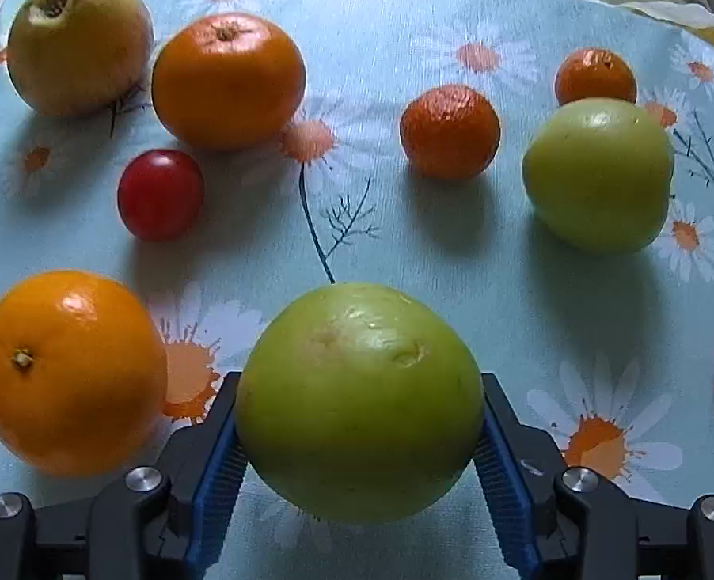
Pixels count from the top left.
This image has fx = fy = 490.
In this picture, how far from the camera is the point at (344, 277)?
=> 16.1 cm from the camera.
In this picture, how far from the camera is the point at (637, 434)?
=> 13.7 cm from the camera.
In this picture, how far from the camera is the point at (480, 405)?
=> 9.3 cm from the camera.
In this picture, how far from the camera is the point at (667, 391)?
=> 14.2 cm from the camera.
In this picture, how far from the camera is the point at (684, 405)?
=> 14.0 cm from the camera.
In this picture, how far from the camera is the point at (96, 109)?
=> 18.9 cm from the camera.
